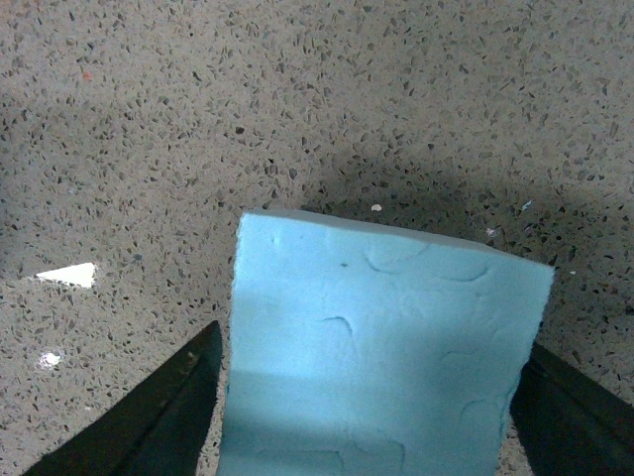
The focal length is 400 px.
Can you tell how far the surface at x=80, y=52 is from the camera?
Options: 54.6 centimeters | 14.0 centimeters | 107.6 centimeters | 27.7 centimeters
14.0 centimeters
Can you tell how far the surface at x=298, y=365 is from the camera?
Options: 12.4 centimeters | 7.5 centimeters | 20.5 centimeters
7.5 centimeters
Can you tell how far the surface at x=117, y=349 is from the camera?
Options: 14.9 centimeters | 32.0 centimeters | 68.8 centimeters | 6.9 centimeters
14.9 centimeters
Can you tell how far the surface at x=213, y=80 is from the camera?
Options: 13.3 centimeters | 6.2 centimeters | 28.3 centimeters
13.3 centimeters
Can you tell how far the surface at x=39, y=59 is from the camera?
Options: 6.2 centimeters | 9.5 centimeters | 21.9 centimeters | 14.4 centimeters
14.4 centimeters
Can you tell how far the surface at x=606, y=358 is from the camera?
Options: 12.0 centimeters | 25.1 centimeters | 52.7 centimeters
12.0 centimeters
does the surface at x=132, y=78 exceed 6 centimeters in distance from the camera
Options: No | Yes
Yes
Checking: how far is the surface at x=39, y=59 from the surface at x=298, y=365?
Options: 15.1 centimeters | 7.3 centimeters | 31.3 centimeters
15.1 centimeters
